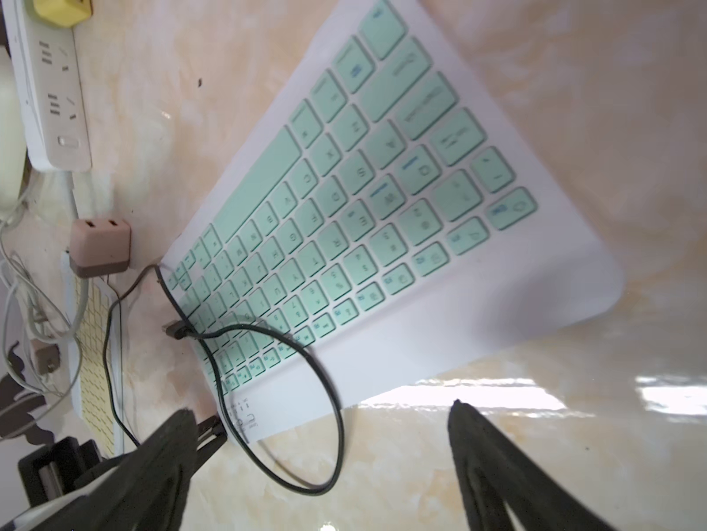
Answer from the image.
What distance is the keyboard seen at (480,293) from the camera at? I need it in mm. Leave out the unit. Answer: 129
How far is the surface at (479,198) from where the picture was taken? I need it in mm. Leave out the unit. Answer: 123
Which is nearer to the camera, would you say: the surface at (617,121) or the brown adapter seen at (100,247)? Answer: surface at (617,121)
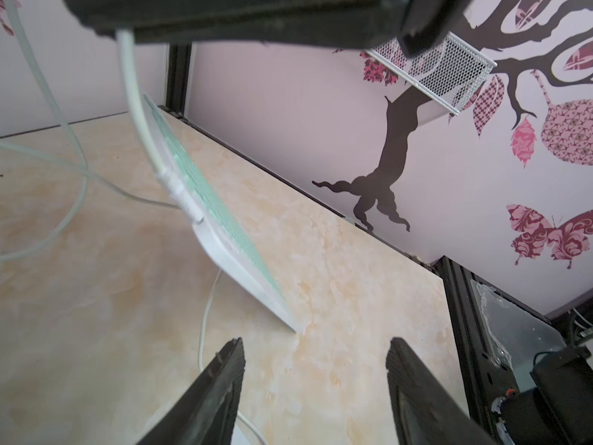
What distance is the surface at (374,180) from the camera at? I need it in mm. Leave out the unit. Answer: 552
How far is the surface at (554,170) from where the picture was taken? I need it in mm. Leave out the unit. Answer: 422
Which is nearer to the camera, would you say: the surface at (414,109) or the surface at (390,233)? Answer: surface at (414,109)
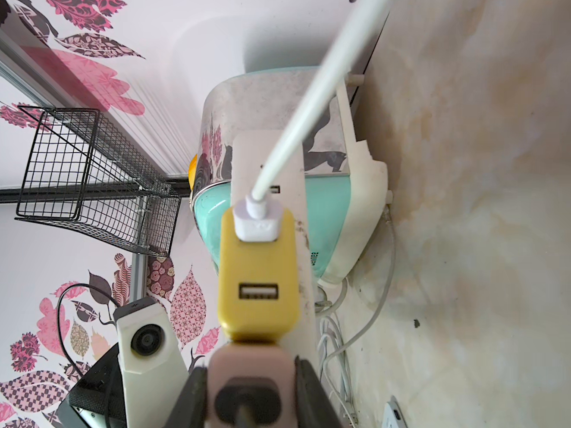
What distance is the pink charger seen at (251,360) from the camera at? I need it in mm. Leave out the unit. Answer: 78
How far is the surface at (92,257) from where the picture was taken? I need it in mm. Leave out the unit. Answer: 692
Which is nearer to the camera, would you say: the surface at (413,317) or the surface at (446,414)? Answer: surface at (446,414)
